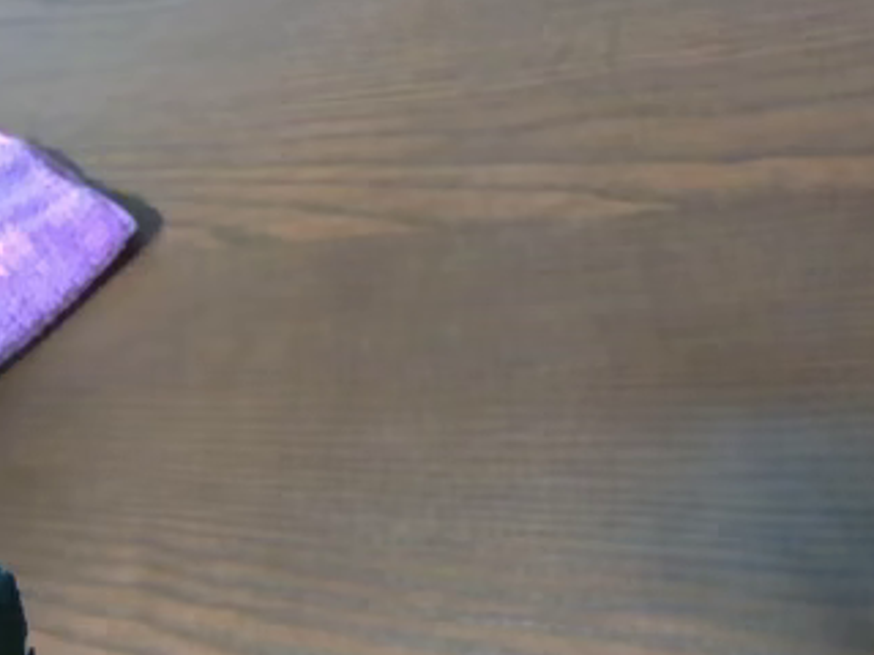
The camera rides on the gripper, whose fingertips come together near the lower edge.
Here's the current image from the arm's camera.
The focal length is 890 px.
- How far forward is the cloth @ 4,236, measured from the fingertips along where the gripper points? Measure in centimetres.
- ~30.6 centimeters.
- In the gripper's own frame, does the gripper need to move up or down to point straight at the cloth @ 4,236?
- Down.
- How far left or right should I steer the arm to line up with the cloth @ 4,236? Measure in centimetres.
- 20.2 centimeters to the left.
